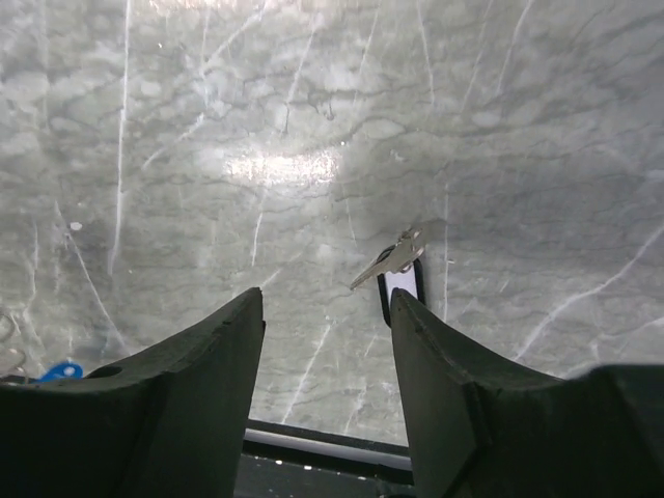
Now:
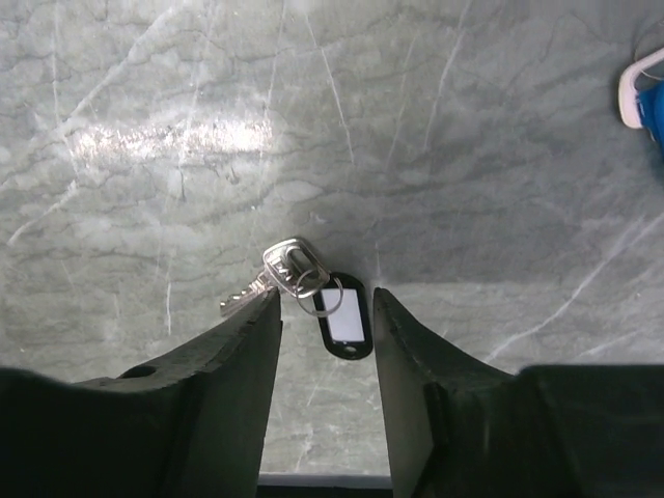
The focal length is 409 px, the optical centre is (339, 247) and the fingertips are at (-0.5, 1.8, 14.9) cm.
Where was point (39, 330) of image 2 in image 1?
[148, 252]
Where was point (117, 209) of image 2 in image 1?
[231, 140]
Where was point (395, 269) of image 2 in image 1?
[462, 211]
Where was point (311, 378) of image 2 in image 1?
[372, 325]
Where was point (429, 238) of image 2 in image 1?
[495, 181]
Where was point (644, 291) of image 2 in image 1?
out of view
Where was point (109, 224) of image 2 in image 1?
[222, 154]
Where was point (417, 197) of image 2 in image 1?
[487, 139]
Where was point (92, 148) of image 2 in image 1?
[222, 85]
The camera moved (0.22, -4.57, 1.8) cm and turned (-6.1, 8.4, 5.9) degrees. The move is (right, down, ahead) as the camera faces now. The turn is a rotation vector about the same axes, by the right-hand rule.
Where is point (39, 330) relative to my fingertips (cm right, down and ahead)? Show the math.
Match in image 1: (148, 252)
Lens distortion: small
With the camera's turn undone = (148, 252) rotated by (6.1, -8.4, -5.9) degrees = (68, 232)
Shift in y = 232 − 330 = -98 px
Pixels from centre = 232 − 247 = -15 px
Depth = (focal length × move down − pixels from centre × move ahead) ÷ shift = (409 × (-4.57) − (-15) × 1.8) ÷ (-98) = (-1869.13 − (-27)) ÷ (-98) = -1842.13 ÷ (-98) = 18.8 cm
Right of the camera ≈ -14.0 cm
Down from the camera ≈ 3.9 cm
Offset = (right, down, depth) − fingertips = (-14.0, 3.9, 18.8) − (-0.5, 1.8, 14.9) = (-13.5, 2.1, 3.9) cm
Between the fingers? no
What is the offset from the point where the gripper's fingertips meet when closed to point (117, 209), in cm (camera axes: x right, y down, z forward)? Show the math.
Match in image 1: (231, 140)
Lens distortion: small
With the camera's turn undone = (231, 140) rotated by (6.1, -8.4, -5.9) degrees = (145, 101)
Shift in y = 101 − 209 = -108 px
Pixels from centre = 101 − 247 = -146 px
Depth = (focal length × move down − pixels from centre × move ahead) ÷ shift = (409 × (-4.57) − (-146) × 1.8) ÷ (-108) = (-1869.13 − (-262.8)) ÷ (-108) = -1606.33 ÷ (-108) = 14.9 cm
Right of the camera = (x − centre x) × depth ÷ focal length = (117 − 339) × 14.9 ÷ 409 = -8.1 cm
Down from the camera = (y − centre y) × depth ÷ focal length = (209 − 247) × 14.9 ÷ 409 = -1.4 cm
Offset = (right, down, depth) − fingertips = (-8.1, -1.4, 14.9) − (-0.5, 1.8, 14.9) = (-7.6, -3.2, 0.0) cm
Between the fingers? no
